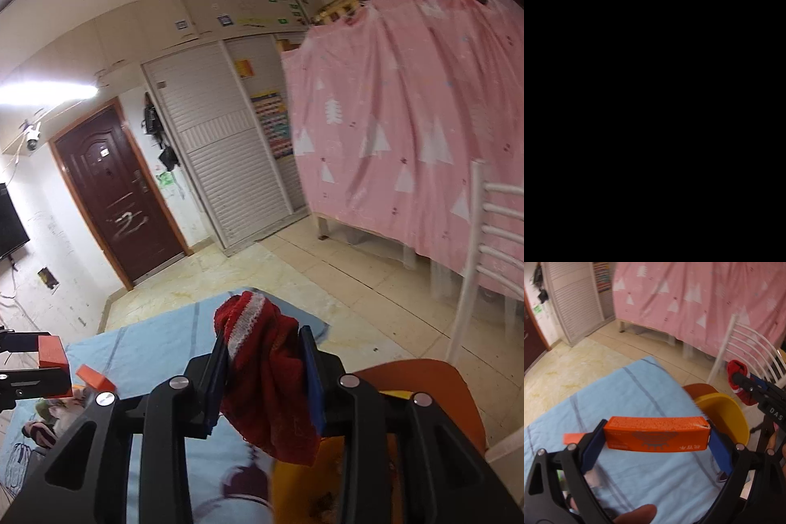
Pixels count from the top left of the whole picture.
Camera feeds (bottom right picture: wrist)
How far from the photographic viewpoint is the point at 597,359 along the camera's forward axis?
1443 mm

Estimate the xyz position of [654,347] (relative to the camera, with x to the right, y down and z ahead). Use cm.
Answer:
(-0.7, -58.3, 152.7)

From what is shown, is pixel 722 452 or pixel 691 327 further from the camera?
pixel 691 327

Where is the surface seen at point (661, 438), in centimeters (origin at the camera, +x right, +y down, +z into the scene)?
(0.5, 3.7, 9.7)

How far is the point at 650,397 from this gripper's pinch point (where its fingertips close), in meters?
0.145

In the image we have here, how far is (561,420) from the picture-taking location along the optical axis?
0.783 feet

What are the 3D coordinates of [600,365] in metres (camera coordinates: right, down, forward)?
(-0.664, -0.331, 1.386)

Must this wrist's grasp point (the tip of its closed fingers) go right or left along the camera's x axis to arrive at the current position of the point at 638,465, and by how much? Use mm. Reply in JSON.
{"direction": "left", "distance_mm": 30}

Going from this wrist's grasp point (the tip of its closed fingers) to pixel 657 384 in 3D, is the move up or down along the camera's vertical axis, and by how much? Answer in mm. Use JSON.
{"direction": "up", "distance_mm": 50}

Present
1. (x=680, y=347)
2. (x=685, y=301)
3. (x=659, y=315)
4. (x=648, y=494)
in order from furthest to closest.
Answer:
(x=680, y=347) → (x=659, y=315) → (x=685, y=301) → (x=648, y=494)

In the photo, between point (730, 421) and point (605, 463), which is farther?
point (730, 421)

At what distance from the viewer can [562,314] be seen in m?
1.154

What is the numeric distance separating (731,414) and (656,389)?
0.331 metres

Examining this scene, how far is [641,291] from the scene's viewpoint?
105.9 centimetres

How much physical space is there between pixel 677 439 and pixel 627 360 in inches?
56.00

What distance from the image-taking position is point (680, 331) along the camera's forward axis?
3.847ft

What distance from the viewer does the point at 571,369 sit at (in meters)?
1.371

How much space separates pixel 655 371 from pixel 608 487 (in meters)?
0.283

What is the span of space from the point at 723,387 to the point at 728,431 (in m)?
0.909

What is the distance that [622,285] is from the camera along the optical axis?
1.077 meters

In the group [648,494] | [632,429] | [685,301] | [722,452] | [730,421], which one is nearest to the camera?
[722,452]

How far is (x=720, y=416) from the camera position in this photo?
47.2cm

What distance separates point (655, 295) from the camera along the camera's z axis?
1039mm

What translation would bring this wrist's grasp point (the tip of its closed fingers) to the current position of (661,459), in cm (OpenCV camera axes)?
(1.0, 9.1, 7.2)

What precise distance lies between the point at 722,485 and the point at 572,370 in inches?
70.41

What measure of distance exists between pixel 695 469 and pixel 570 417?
29.2 cm

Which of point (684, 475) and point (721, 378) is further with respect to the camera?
point (721, 378)
